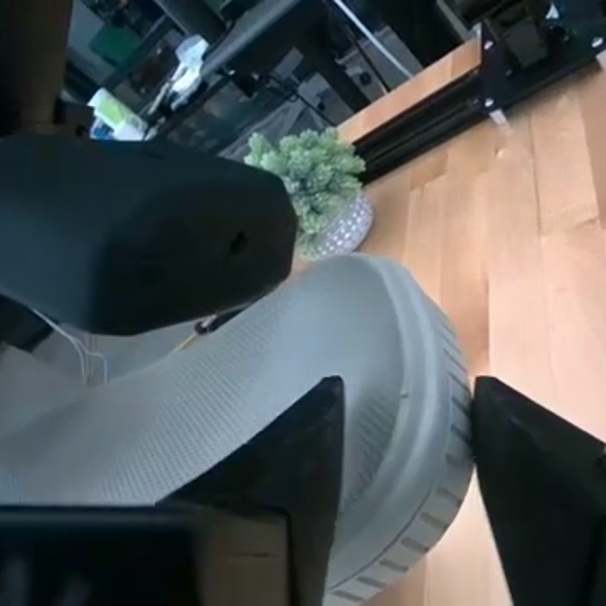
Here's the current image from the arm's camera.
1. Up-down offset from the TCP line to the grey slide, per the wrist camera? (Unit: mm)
down 44 millimetres
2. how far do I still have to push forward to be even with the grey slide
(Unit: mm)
52 millimetres
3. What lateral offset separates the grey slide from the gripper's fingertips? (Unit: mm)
left 111 millimetres
